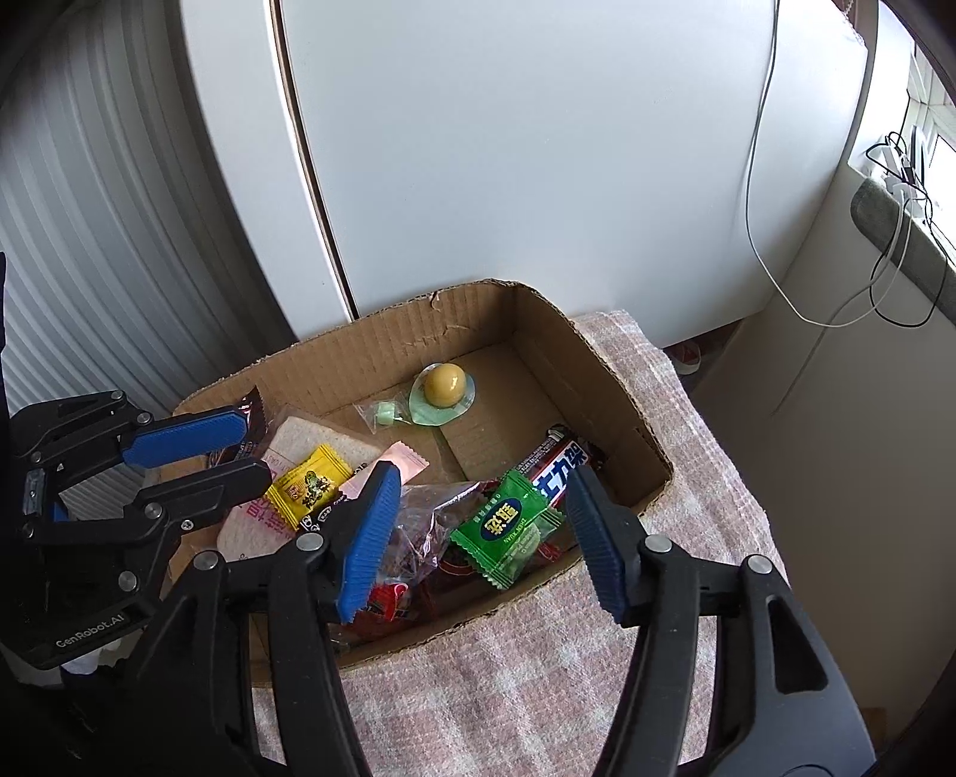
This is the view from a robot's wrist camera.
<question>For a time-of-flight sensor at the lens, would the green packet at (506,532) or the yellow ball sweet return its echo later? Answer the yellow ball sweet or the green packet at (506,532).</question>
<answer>the yellow ball sweet</answer>
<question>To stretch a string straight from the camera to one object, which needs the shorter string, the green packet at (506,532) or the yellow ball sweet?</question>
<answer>the green packet</answer>
